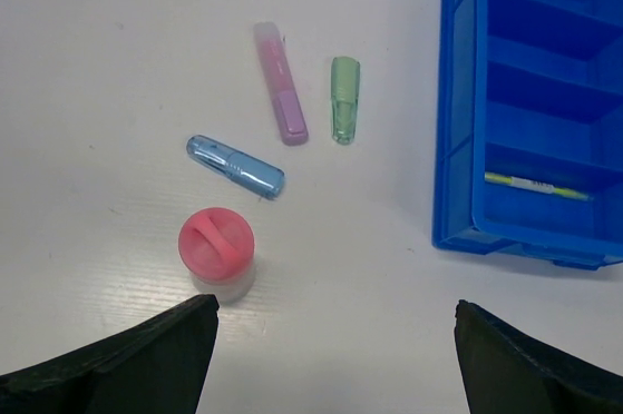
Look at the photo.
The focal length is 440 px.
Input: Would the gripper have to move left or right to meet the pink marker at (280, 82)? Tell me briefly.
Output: Confirmed: left.
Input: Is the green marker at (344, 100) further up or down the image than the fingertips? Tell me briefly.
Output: In the image, the green marker at (344, 100) appears further up.
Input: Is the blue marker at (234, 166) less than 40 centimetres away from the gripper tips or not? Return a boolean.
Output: true
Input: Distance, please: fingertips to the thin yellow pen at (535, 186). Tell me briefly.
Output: 36.1 centimetres from the fingertips.
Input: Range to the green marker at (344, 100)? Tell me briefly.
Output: About 40.7 centimetres.
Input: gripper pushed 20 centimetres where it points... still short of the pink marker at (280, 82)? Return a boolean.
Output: true
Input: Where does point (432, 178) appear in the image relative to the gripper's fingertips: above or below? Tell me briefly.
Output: In the image, point (432, 178) is above the gripper's fingertips.
